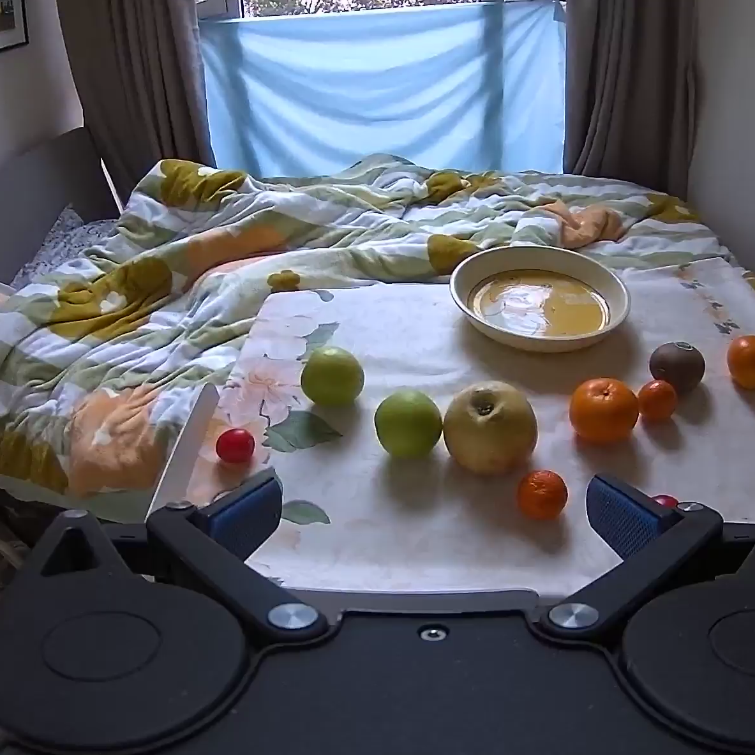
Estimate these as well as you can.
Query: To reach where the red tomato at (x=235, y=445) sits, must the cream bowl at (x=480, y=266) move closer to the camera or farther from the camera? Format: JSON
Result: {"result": "closer"}
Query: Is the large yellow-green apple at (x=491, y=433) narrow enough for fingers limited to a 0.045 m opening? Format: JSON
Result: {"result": false}
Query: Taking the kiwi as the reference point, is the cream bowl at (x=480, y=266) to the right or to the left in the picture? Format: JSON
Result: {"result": "left"}
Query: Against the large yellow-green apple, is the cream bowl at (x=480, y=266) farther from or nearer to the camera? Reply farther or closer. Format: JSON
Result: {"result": "farther"}
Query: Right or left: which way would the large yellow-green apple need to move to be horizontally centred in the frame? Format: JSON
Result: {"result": "left"}
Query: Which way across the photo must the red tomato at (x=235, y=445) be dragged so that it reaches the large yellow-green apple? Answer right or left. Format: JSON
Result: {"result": "right"}
